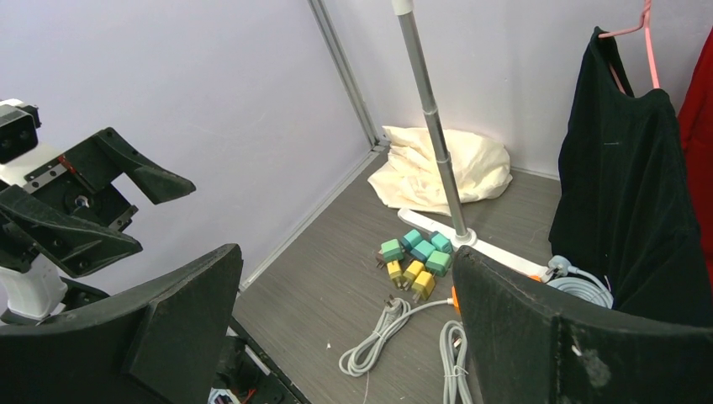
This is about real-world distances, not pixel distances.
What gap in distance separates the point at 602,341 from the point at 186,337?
9.7cm

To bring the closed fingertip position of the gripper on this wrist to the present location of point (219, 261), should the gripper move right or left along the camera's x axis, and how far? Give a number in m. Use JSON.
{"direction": "left", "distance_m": 0.042}

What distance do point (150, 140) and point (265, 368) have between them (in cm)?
55.4

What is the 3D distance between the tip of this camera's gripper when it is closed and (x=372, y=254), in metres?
0.74

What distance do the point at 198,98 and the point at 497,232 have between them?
0.73 meters

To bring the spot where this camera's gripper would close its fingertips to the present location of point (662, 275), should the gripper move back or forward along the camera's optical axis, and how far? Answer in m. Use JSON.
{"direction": "forward", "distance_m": 0.164}

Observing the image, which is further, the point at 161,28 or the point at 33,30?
the point at 161,28

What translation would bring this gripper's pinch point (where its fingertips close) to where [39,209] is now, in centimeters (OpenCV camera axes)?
(-27.5, -1.5, 17.0)

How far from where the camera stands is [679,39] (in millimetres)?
526

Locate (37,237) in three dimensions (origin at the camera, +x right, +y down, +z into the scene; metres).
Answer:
(-0.282, 0.028, 0.322)

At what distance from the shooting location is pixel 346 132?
1.17 m

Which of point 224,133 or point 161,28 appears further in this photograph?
point 224,133

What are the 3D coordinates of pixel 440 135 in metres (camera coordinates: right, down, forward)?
(0.143, -0.115, 0.588)

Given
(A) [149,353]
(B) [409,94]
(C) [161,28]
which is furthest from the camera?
(B) [409,94]

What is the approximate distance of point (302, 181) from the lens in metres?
1.10

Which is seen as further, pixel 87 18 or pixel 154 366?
pixel 87 18

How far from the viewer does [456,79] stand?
0.85 meters

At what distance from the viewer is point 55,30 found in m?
0.63

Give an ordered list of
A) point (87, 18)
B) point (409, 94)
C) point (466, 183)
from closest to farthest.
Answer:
1. point (87, 18)
2. point (466, 183)
3. point (409, 94)

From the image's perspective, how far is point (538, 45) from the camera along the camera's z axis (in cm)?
66.8

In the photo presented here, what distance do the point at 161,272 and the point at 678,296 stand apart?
950 mm

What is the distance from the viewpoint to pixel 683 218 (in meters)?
0.29

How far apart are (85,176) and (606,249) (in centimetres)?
70.0

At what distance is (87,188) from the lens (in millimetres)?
380

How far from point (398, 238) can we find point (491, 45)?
0.47 meters

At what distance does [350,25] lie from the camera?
37.50 inches

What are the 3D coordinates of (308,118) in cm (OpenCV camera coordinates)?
(-12.4, -25.4, 105.1)
